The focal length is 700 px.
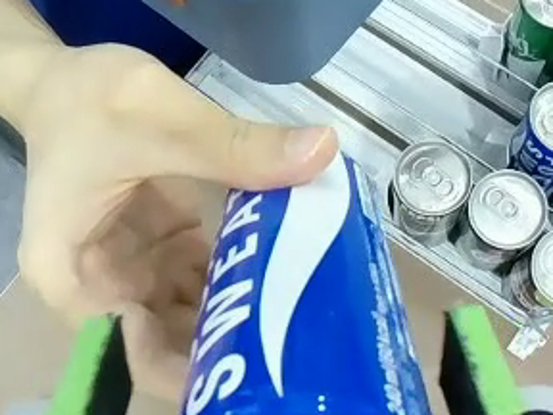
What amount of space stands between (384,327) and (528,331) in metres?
0.42

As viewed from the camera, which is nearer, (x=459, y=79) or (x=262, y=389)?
(x=262, y=389)

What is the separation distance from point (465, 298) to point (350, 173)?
371mm

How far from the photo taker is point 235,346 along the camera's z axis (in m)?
0.13

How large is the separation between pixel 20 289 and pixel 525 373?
1.432 ft

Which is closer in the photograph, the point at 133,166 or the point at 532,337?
the point at 133,166

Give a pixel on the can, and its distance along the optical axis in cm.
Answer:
(306, 362), 12.1 cm

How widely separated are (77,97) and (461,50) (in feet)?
1.47

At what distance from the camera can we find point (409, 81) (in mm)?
584

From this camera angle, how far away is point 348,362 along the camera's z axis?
122mm

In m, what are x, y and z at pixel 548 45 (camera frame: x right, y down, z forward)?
(0.195, -0.113, 0.460)

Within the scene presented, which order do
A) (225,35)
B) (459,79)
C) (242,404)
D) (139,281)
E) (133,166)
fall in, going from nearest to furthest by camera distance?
(242,404), (133,166), (139,281), (225,35), (459,79)

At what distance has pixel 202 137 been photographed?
0.20 m

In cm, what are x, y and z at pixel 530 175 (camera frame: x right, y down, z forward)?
(18.4, -2.0, 47.8)

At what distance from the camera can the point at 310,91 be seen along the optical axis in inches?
23.46

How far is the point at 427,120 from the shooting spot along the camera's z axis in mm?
574

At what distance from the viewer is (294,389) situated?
11.6cm

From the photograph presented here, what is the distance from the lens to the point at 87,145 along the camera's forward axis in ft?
0.68
